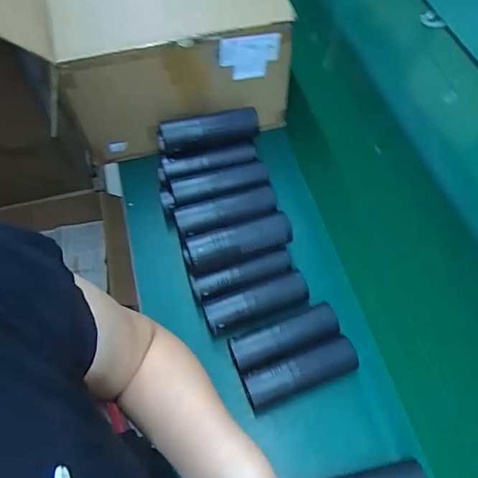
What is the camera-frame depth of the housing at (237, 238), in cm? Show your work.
Opposite edges: (186, 261), (291, 226)
Actual size across the line of sight: about 17.4 cm
Size in pixels = sqrt((291 - 186)^2 + (261 - 226)^2) = 111 px
Focal length: about 450 px
Depth = focal length * actual size / size in pixels = 450 * 17.4 / 111 = 70.5 cm
